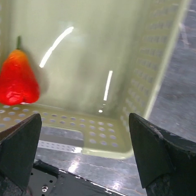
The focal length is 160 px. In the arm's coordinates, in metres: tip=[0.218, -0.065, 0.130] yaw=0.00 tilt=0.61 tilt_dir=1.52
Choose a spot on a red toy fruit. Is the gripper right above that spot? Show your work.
Red toy fruit: at (17, 78)
Where the gripper would land: (81, 89)
Offset right in the picture ~ -0.081 m
Offset up in the picture ~ 0.027 m
Picture right, in the arm's axes = (cos(yaw), sin(yaw)) = (cos(0.00), sin(0.00)) = (1.000, 0.000)
Picture up, in the arm's axes = (-sin(yaw), cos(yaw)) = (0.000, 1.000)
Move = offset right * picture right + offset up * picture up = -0.081 * (1.000, 0.000) + 0.027 * (0.000, 1.000) = (-0.081, 0.027) m
New position = tip + move = (0.218, -0.065) + (-0.081, 0.027) = (0.137, -0.038) m
Distance to move = sqrt((-0.081)**2 + 0.027**2) = 0.085 m
Lined up (within 0.02 m)? 0.085 >= 0.02, so no
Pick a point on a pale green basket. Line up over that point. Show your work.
Pale green basket: at (88, 140)
Where the gripper would land: (81, 89)
Offset right in the picture ~ 0.006 m
Offset up in the picture ~ -0.052 m
Picture right, in the arm's axes = (cos(yaw), sin(yaw)) = (cos(0.00), sin(0.00)) = (1.000, 0.000)
Picture up, in the arm's axes = (-sin(yaw), cos(yaw)) = (0.000, 1.000)
Move = offset right * picture right + offset up * picture up = 0.006 * (1.000, 0.000) + (-0.052) * (0.000, 1.000) = (0.006, -0.052) m
New position = tip + move = (0.218, -0.065) + (0.006, -0.052) = (0.224, -0.117) m
Distance to move = sqrt(0.006**2 + (-0.052)**2) = 0.052 m
Lined up before moving (within 0.02 m)? 0.052 >= 0.02, so no
